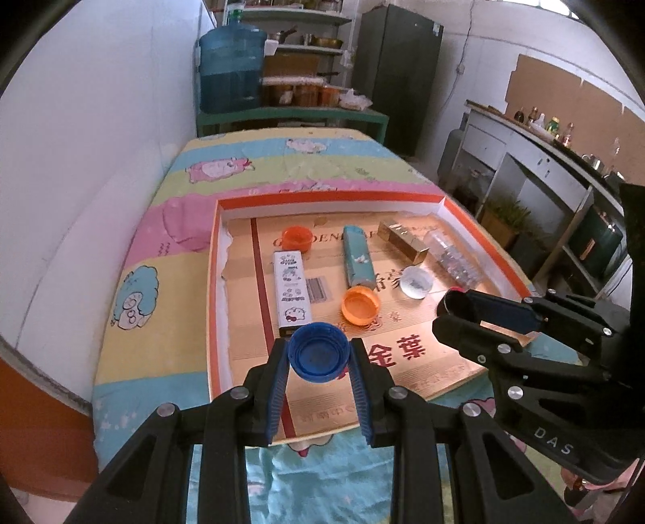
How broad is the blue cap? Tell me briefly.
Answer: About 30 millimeters across.
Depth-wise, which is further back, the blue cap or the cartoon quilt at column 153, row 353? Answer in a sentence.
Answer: The cartoon quilt is more distant.
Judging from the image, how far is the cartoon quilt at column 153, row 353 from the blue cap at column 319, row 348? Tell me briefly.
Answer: Just about 129 millimeters.
